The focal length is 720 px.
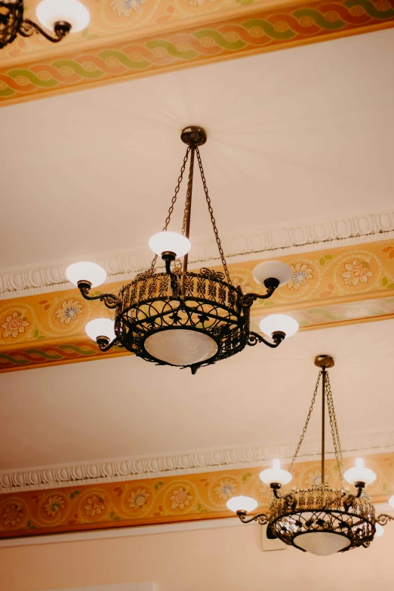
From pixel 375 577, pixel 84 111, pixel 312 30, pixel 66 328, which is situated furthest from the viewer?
pixel 375 577

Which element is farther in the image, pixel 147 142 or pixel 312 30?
pixel 147 142

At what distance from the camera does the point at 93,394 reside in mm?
5805

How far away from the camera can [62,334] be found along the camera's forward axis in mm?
4816

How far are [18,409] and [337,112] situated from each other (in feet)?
11.9

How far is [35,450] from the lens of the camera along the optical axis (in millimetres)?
6609

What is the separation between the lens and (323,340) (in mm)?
5211

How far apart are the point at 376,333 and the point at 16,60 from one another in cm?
304

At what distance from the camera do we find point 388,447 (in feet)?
20.5

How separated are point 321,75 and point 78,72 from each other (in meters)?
1.24

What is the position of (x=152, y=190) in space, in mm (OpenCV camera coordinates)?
(-272, -646, 4414)

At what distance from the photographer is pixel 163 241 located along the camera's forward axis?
302cm

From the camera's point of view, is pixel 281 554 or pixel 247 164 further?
pixel 281 554

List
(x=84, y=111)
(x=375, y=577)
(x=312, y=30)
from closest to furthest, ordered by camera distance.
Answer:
(x=312, y=30) < (x=84, y=111) < (x=375, y=577)

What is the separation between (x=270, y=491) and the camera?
6.42 m

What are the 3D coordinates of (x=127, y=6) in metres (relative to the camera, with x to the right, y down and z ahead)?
(-0.32, -1.34, 3.33)

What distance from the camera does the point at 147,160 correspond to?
4.22 m

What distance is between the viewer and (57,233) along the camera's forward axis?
4.71 metres

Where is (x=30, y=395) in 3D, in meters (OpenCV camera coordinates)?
(-1.35, 0.81, 5.81)

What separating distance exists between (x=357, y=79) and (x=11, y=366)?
3.06m

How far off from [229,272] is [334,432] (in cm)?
220

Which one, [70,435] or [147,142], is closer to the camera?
[147,142]

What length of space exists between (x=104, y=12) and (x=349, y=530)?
11.3 feet
